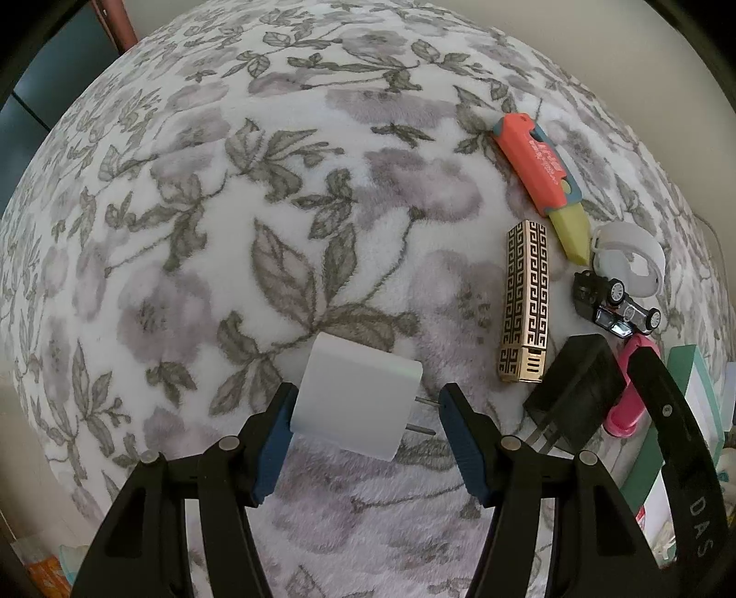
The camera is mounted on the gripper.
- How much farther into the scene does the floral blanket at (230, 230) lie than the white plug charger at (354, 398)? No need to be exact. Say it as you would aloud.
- Three centimetres
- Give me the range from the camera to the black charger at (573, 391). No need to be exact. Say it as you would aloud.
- Ten centimetres
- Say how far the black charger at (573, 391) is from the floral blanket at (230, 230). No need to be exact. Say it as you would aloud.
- Nineteen centimetres
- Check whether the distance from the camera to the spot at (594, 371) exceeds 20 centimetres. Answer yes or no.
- No
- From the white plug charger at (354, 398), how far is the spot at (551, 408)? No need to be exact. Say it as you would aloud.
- Nine centimetres
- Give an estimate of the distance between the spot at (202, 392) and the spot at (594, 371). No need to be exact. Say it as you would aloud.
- Nineteen centimetres
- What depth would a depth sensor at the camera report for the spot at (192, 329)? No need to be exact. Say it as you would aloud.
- Twelve centimetres
